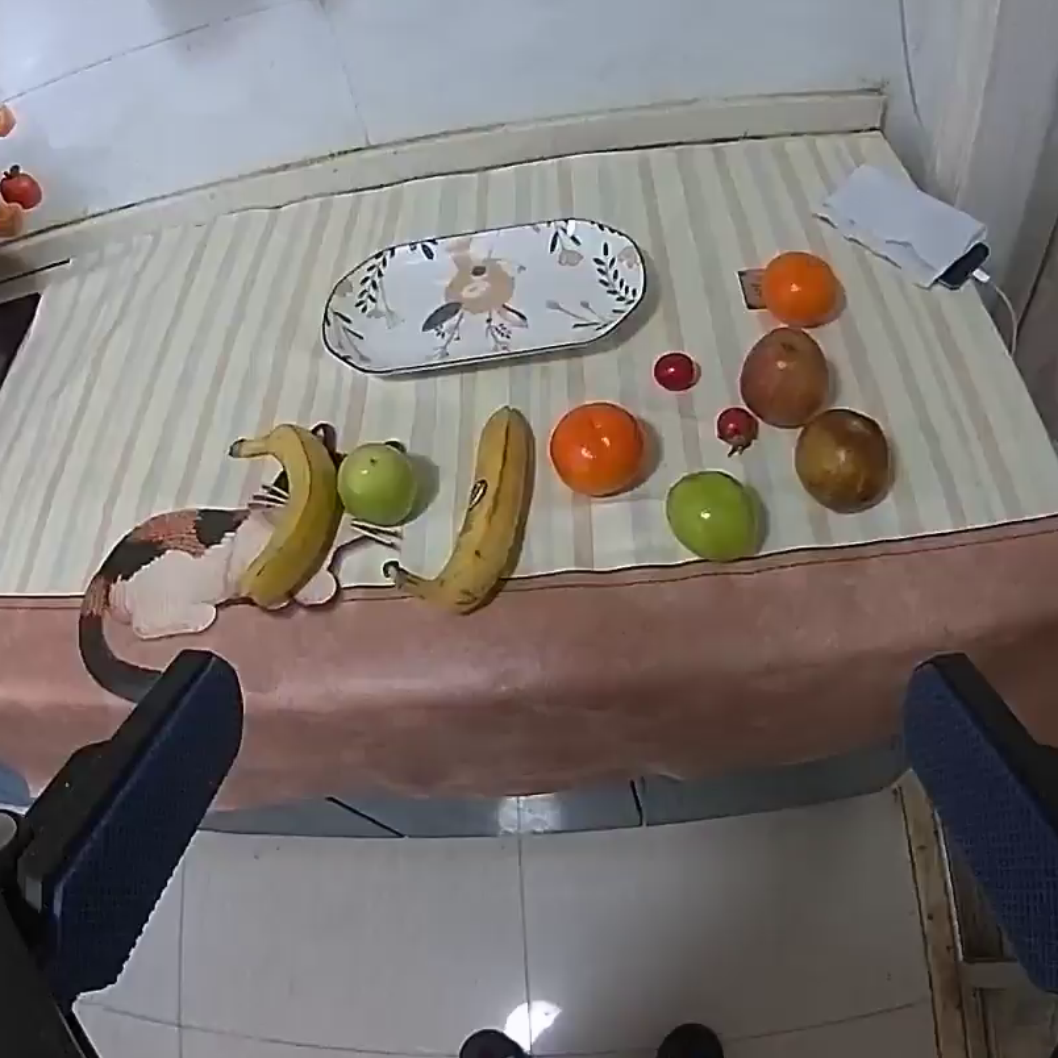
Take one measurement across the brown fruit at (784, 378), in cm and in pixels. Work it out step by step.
Real size ≈ 6.7 cm
Edges: (752, 411), (818, 345)
Size in the image = sqrt((818 - 752)^2 + (411 - 345)^2) = 93 px
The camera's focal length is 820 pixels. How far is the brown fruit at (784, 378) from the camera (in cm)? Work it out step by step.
Distance = focal length * real size / size in the image = 820 * 6.7 / 93 = 59.1 cm
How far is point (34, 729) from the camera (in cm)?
54.3
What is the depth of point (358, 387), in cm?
66.2
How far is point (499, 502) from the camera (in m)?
0.544
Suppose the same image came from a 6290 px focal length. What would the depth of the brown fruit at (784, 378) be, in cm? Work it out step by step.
Distance = focal length * real size / size in the image = 6290 * 6.7 / 93 = 453.2 cm
